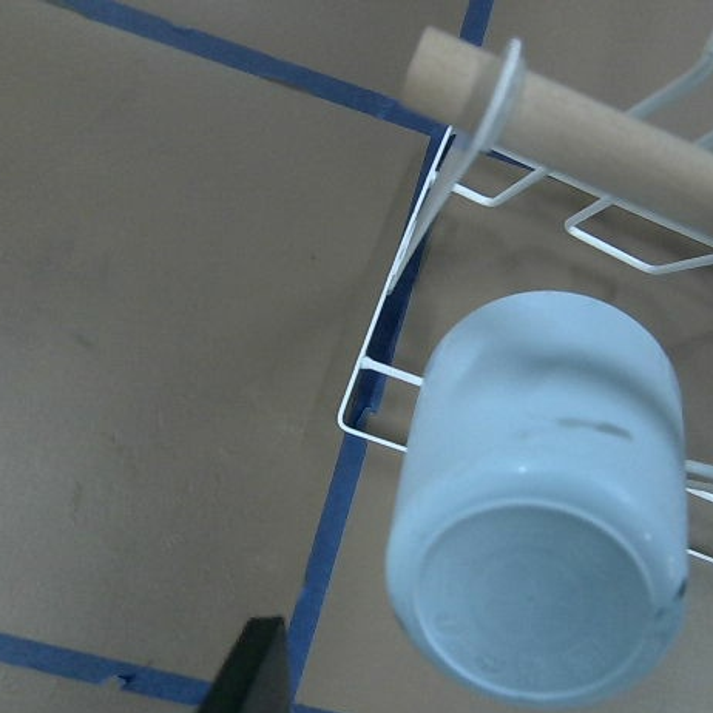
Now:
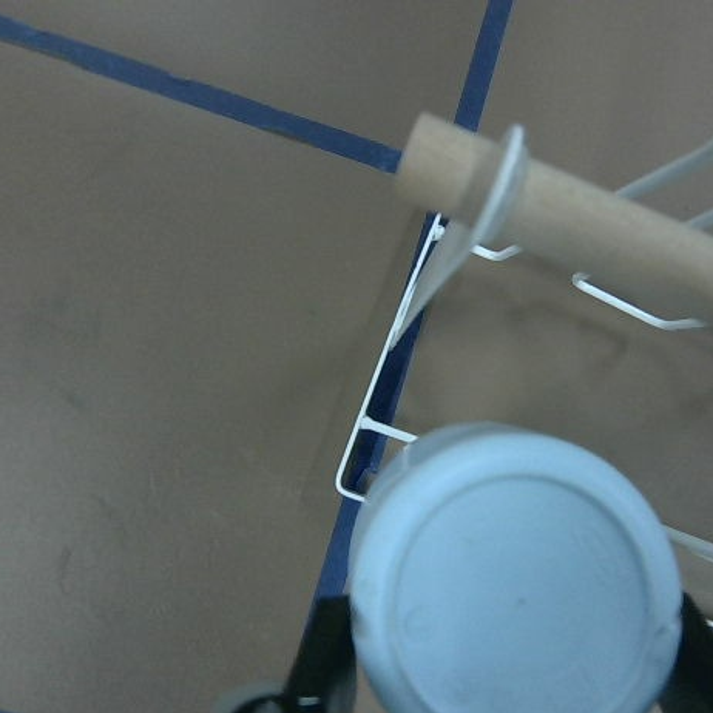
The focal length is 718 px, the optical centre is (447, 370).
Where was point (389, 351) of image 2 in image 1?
[388, 292]
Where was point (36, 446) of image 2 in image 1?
[47, 385]
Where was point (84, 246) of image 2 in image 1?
[90, 191]
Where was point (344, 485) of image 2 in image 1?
[346, 422]
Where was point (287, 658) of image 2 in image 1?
[293, 587]
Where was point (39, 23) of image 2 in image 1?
out of view
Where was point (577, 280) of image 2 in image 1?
[569, 225]
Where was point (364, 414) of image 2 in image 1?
[365, 354]
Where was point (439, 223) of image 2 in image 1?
[435, 168]
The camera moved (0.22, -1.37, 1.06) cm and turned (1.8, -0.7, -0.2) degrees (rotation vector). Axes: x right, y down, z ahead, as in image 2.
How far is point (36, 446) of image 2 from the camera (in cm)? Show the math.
In image 1: (47, 385)
Lens distortion: small
Without the rotation = (47, 385) rotated by (-1.8, 0.7, 0.2) degrees = (58, 406)
Shift in y = 406 - 446 = -40 px
Pixels from centre = 406 - 370 = 36 px
Depth = (focal length * move down - pixels from centre * move ahead) / shift = (718 * (-1.37) - 36 * 1.06) / (-40) = (-983.66 - 38.16) / (-40) = -1021.82 / (-40) = 25.5 cm
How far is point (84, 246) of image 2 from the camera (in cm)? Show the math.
In image 1: (90, 191)
Lens distortion: small
Without the rotation = (90, 191) rotated by (-1.8, 0.7, 0.2) degrees = (104, 215)
Shift in y = 215 - 246 = -31 px
Pixels from centre = 215 - 370 = -155 px
Depth = (focal length * move down - pixels from centre * move ahead) / shift = (718 * (-1.37) - (-155) * 1.06) / (-31) = (-983.66 - (-164.3)) / (-31) = -819.36 / (-31) = 26.4 cm
